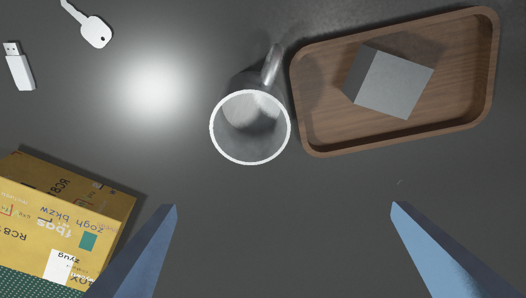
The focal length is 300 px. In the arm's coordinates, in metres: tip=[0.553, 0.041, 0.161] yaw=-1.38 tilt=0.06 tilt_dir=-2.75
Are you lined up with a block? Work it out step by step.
Block: at (385, 82)
Spot straight below the gripper: (268, 95)
Offset right in the picture ≈ 0.103 m
Offset up in the picture ≈ 0.023 m
Picture right, in the arm's axes = (cos(yaw), sin(yaw)) = (cos(-1.38), sin(-1.38)) = (0.190, -0.982)
Picture up, in the arm's axes = (-sin(yaw), cos(yaw)) = (0.982, 0.190)
Move = offset right · picture right + offset up · picture up = 0.103 · (0.190, -0.982) + 0.023 · (0.982, 0.190) = (0.042, -0.097) m
Goal = tip + move = (0.553, 0.041) + (0.042, -0.097) = (0.595, -0.056) m
Distance to move = √(0.042² + (-0.097)²) = 0.106 m
Lined up (within 0.02 m)? 0.106 ≥ 0.02, so no
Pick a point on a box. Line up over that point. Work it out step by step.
Box: at (57, 221)
Spot straight below the gripper: (268, 95)
Offset right in the picture ≈ -0.235 m
Offset up in the picture ≈ -0.126 m
Picture right, in the arm's axes = (cos(yaw), sin(yaw)) = (cos(-1.38), sin(-1.38)) = (0.190, -0.982)
Picture up, in the arm's axes = (-sin(yaw), cos(yaw)) = (0.982, 0.190)
Move = offset right · picture right + offset up · picture up = -0.235 · (0.190, -0.982) + (-0.126) · (0.982, 0.190) = (-0.168, 0.207) m
Goal = tip + move = (0.553, 0.041) + (-0.168, 0.207) = (0.385, 0.248) m
Distance to move = √((-0.168)² + 0.207²) = 0.267 m
Lined up to begin with (within 0.02 m)? 0.267 ≥ 0.02, so no
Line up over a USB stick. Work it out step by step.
USB stick: at (19, 67)
Spot straight below the gripper: (268, 95)
Offset right in the picture ≈ -0.248 m
Offset up in the picture ≈ 0.034 m
Picture right, in the arm's axes = (cos(yaw), sin(yaw)) = (cos(-1.38), sin(-1.38)) = (0.190, -0.982)
Picture up, in the arm's axes = (-sin(yaw), cos(yaw)) = (0.982, 0.190)
Move = offset right · picture right + offset up · picture up = -0.248 · (0.190, -0.982) + 0.034 · (0.982, 0.190) = (-0.014, 0.250) m
Goal = tip + move = (0.553, 0.041) + (-0.014, 0.250) = (0.539, 0.291) m
Distance to move = √((-0.014)² + 0.250²) = 0.250 m
Lined up to begin with (within 0.02 m)? 0.250 ≥ 0.02, so no
